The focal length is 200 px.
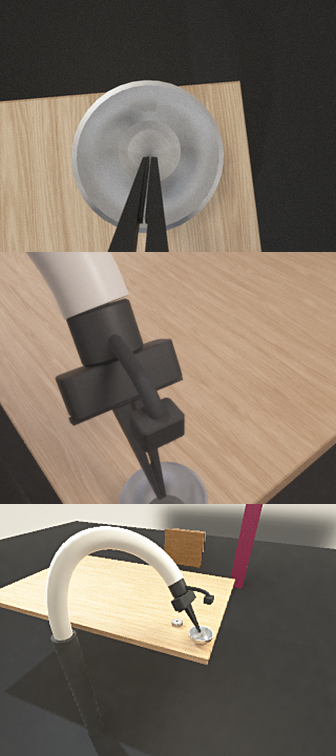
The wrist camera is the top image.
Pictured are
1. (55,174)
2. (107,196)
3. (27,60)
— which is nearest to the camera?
(107,196)

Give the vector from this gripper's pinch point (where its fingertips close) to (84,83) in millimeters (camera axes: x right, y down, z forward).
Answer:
(-313, -187, 670)

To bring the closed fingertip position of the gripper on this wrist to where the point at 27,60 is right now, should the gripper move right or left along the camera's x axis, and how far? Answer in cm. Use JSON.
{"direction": "left", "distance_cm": 52.8}

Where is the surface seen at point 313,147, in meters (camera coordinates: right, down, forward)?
(0.616, 0.090, 0.868)

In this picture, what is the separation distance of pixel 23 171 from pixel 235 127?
17.3 cm

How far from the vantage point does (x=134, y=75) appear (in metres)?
0.815

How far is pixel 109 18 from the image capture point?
2.689 feet

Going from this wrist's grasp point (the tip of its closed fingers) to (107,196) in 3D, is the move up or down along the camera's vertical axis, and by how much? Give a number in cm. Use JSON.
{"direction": "down", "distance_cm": 2.7}

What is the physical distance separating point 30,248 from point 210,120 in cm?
16.5

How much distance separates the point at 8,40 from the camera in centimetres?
77.9

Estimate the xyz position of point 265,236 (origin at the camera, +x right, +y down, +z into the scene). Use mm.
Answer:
(394, 449, 827)

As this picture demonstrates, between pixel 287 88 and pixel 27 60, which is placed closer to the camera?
pixel 27 60

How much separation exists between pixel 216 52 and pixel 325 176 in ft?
2.290

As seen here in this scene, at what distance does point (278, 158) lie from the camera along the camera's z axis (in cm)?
85.1

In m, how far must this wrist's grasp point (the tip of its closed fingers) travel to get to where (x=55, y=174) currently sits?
0.086

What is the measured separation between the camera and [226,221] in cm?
17.0

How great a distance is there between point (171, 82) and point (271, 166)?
53.8 centimetres

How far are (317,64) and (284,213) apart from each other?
25.64 inches

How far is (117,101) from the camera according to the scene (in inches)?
5.48

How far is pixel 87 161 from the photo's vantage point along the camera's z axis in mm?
136

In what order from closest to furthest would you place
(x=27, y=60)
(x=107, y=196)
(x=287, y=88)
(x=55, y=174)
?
(x=107, y=196) < (x=55, y=174) < (x=27, y=60) < (x=287, y=88)

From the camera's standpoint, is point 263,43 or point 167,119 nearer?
point 167,119

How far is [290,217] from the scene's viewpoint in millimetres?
841

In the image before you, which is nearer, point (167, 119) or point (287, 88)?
point (167, 119)

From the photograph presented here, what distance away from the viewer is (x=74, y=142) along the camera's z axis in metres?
0.123

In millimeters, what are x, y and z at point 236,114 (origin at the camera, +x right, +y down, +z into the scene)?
(59, -10, 176)

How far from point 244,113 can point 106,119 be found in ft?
2.603
